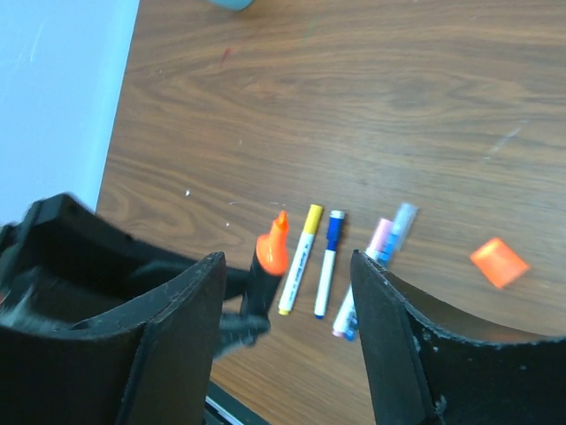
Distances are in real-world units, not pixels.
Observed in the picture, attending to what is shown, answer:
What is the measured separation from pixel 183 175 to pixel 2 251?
34.3cm

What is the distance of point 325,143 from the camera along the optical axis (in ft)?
1.204

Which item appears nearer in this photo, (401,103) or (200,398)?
(200,398)

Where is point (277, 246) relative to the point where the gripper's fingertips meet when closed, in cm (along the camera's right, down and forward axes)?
(-0.5, -0.4, 2.3)

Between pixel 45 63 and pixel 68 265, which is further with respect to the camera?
pixel 45 63

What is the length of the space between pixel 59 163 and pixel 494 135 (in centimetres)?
62.5

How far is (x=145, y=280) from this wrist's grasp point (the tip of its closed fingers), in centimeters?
8.9

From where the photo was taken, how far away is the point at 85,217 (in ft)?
0.565

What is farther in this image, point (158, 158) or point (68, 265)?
point (158, 158)

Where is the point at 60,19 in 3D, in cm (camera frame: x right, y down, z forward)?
(-35.0, -30.3, 52.4)

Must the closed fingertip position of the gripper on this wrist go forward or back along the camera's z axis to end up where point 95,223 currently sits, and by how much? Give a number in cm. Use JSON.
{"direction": "forward", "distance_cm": 2.6}

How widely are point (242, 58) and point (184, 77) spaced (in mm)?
110

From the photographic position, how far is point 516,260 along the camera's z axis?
0.259 metres

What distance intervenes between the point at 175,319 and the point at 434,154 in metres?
0.285

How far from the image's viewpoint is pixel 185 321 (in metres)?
0.091

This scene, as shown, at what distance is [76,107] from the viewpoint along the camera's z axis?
1.877ft

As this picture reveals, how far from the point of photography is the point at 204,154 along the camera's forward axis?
465 mm

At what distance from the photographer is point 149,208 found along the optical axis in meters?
0.522

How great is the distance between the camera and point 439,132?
307 millimetres

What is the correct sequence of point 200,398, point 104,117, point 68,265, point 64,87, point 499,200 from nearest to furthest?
point 200,398
point 68,265
point 499,200
point 64,87
point 104,117

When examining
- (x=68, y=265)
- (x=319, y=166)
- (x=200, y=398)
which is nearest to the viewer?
(x=200, y=398)

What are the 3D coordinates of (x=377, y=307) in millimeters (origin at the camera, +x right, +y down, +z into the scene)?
(26, 27, 103)

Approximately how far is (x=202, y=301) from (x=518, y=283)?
261mm

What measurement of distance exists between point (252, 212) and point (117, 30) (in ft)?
1.423

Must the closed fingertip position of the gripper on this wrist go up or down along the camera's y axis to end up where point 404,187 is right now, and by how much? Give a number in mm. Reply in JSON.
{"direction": "up", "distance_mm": 46}

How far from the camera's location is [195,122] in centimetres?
47.9

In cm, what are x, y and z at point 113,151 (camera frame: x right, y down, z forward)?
(-29.9, -11.2, 58.5)
